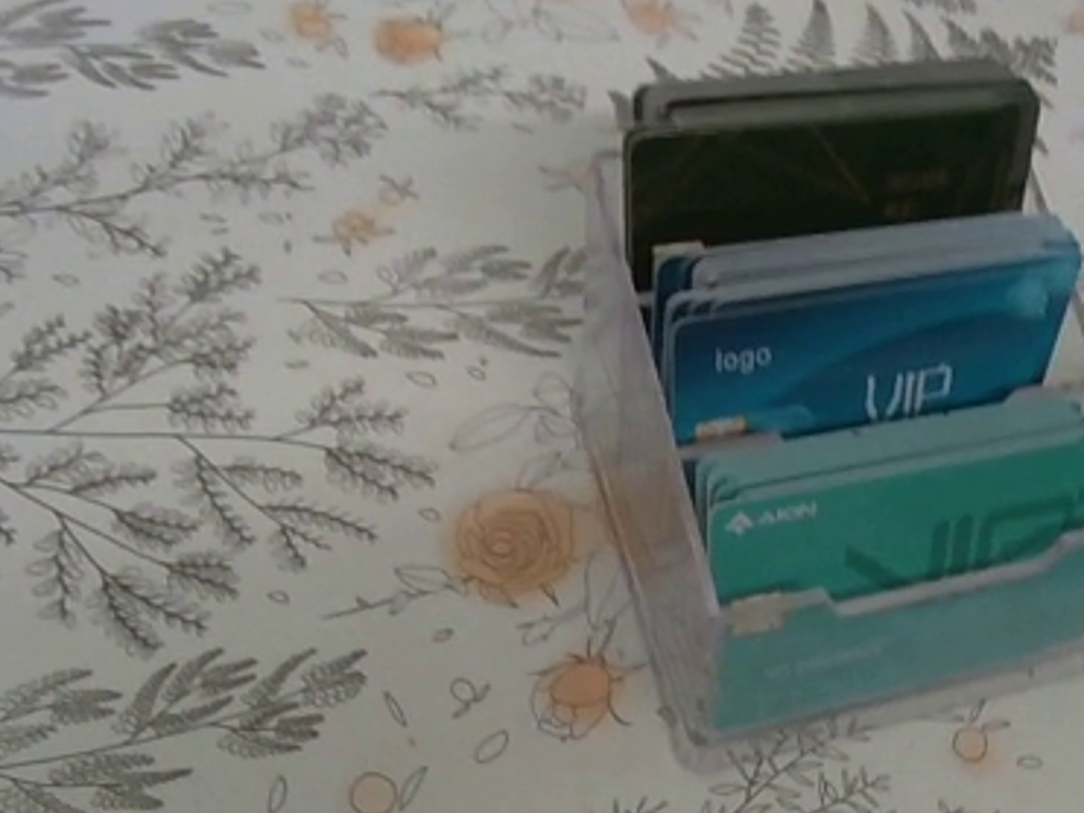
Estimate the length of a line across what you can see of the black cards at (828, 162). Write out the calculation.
Actual size ≈ 3.3 cm
Edges: (809, 71), (842, 229)
Apparent size = √((842 − 809)² + (229 − 71)²) = 161 px
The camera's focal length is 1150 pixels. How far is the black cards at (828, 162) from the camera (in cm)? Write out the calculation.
Depth = focal length × actual size / apparent size = 1150 × 3.3 / 161 = 23.6 cm
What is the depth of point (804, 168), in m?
0.237
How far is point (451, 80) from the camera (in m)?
0.324
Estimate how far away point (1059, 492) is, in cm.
24.7
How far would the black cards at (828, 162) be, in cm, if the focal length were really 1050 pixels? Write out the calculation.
Depth = focal length × actual size / apparent size = 1050 × 3.3 / 161 = 21.5 cm
